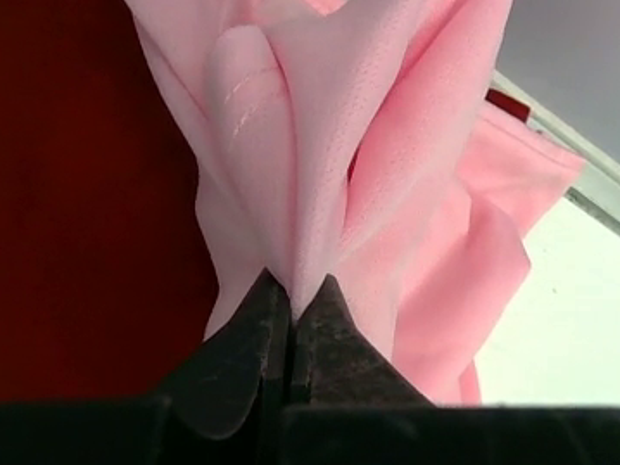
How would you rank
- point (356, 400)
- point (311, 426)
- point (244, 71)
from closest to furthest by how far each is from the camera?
point (311, 426) → point (356, 400) → point (244, 71)

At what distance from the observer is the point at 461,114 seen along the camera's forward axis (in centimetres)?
15.4

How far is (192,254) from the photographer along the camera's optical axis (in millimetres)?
262

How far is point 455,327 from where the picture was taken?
26.9 centimetres

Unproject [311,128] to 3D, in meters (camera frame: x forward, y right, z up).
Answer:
(0.140, 0.000, 0.022)

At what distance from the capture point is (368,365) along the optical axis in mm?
91

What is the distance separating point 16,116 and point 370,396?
19.8 centimetres

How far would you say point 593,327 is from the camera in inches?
14.51

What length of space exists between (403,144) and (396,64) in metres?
0.017

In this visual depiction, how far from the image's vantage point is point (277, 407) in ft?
0.262

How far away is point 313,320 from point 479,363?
0.817 feet

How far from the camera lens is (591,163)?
15.00 inches

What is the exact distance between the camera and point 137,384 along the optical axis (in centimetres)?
25.8

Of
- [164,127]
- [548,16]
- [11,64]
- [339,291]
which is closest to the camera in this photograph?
[339,291]

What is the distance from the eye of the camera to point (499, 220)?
28.6cm

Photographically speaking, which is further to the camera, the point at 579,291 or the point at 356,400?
the point at 579,291

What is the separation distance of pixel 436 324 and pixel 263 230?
148 mm

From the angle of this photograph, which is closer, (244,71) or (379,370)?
(379,370)

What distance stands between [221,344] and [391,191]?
6.2 centimetres

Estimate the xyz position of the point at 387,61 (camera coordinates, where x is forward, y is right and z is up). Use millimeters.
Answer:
(142, 17, 36)

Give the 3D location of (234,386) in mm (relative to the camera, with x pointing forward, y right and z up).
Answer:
(84, -9, -19)

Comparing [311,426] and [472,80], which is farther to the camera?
[472,80]

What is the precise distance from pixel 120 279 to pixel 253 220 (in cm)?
12.7
